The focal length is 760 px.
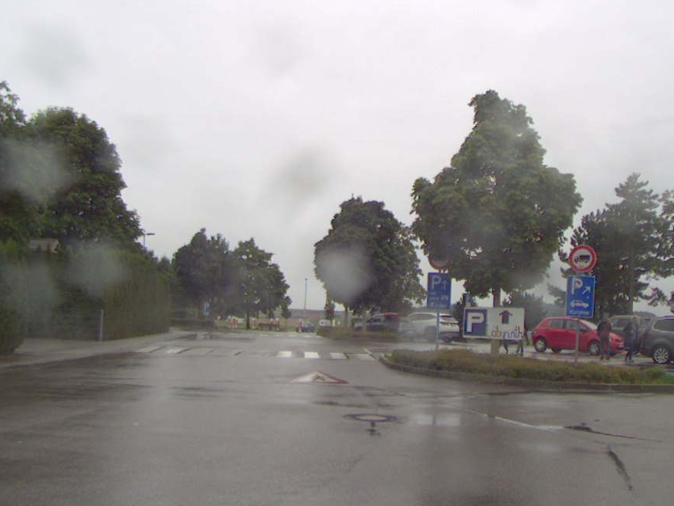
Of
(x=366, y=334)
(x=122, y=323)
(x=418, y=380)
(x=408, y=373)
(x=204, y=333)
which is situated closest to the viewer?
(x=418, y=380)

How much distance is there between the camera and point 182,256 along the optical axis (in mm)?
54316

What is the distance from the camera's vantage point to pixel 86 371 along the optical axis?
24.3 metres

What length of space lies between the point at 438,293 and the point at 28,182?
49.0 feet

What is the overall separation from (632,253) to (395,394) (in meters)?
57.7

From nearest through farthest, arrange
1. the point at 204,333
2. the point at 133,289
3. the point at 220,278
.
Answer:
the point at 133,289
the point at 204,333
the point at 220,278

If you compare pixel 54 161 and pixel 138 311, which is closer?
pixel 138 311

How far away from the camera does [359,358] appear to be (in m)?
19.3

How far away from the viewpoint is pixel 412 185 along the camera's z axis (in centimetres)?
1905

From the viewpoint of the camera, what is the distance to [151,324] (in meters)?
35.5

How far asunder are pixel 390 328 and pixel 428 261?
19882 millimetres

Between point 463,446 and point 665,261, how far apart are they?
49961 millimetres

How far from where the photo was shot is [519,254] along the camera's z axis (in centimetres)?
1794

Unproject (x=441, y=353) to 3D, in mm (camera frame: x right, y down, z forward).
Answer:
(2454, 2273, 17711)

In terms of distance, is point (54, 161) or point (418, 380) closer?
point (418, 380)

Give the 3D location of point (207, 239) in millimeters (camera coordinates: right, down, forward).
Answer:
(-10700, -1068, 62624)

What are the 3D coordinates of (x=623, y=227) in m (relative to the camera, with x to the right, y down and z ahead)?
(23.39, -1.91, 63.20)

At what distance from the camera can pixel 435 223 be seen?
1828 cm

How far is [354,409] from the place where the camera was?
35.5ft

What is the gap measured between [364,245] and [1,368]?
22827 mm

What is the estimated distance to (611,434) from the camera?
9286 mm

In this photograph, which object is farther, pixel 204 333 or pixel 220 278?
pixel 220 278

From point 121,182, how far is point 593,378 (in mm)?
31203
